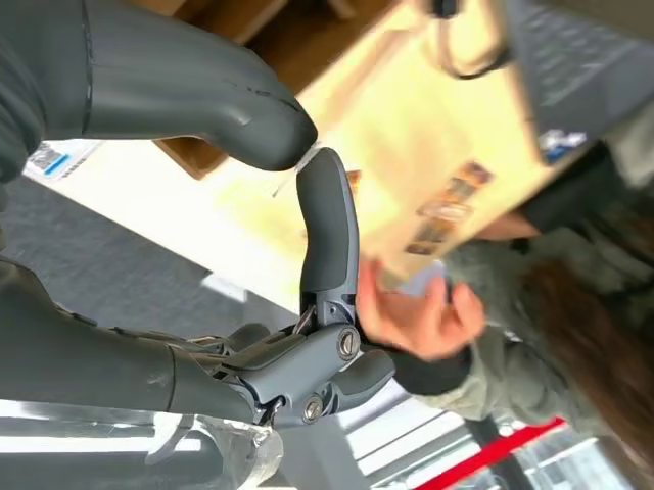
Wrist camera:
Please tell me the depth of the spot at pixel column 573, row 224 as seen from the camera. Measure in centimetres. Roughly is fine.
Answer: 65
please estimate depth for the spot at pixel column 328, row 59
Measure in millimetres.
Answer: 231
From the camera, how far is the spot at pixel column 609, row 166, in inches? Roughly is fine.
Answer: 23
